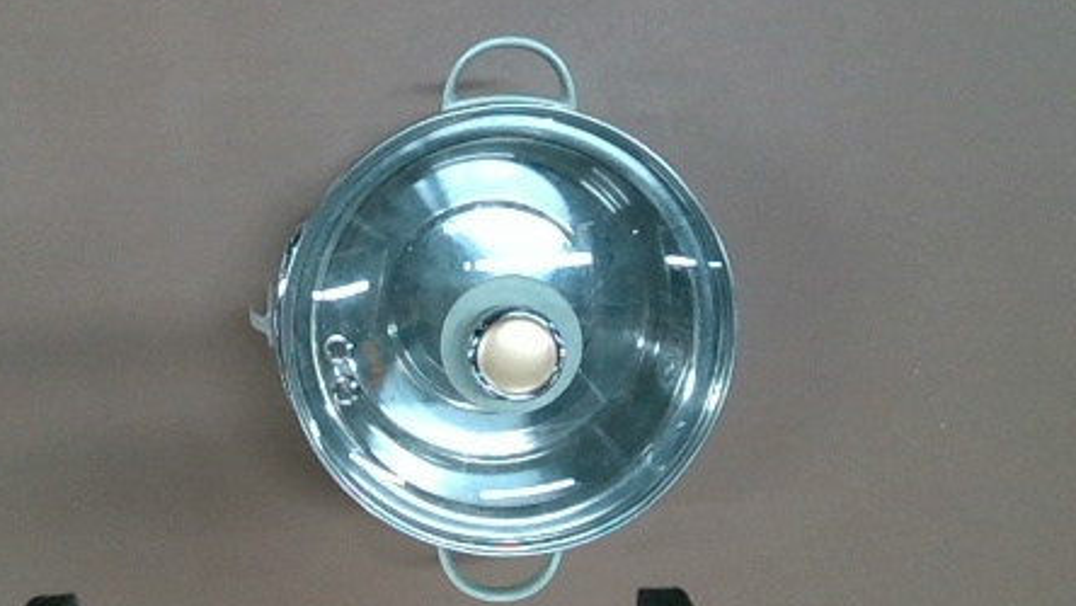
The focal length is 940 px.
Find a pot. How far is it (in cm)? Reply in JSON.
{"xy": [495, 321], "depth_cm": 44.3}
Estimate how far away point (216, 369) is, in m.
0.629
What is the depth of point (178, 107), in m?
0.612
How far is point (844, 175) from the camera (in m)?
0.617
